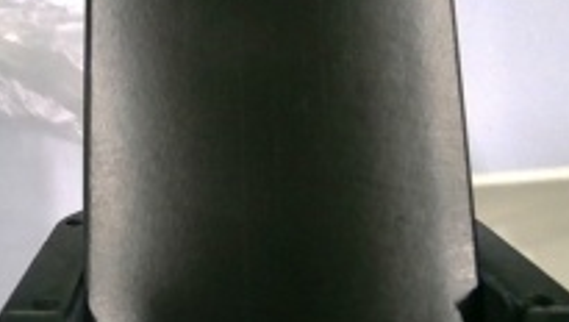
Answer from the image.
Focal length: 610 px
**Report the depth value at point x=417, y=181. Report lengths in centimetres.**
8.3

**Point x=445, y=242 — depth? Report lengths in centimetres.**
8.1

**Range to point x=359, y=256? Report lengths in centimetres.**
7.9

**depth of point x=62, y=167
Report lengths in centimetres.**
28.5

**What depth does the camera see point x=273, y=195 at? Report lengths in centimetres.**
7.9

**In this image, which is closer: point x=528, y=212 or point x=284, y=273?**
point x=284, y=273

